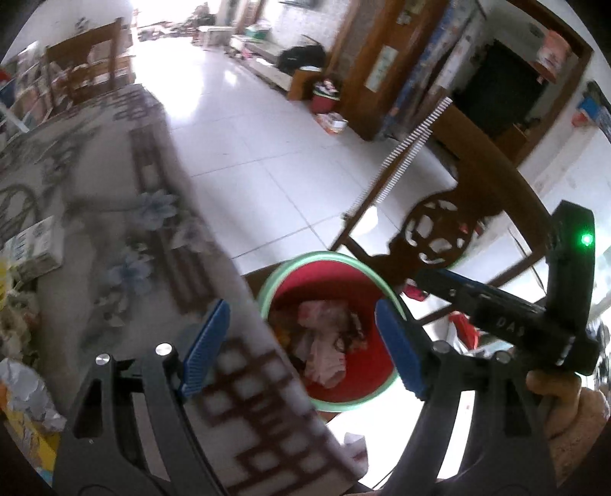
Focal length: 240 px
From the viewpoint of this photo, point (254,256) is one hundred ten centimetres away.
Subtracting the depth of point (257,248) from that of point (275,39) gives one hundred eighteen centimetres.
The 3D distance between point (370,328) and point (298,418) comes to twenty-eight centimetres.
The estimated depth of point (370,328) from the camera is forty-two centimetres.
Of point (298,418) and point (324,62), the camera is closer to point (298,418).
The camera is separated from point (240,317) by twenty-two centimetres.
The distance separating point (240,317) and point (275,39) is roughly three hundred fifty centimetres.
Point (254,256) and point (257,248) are five centimetres apart.
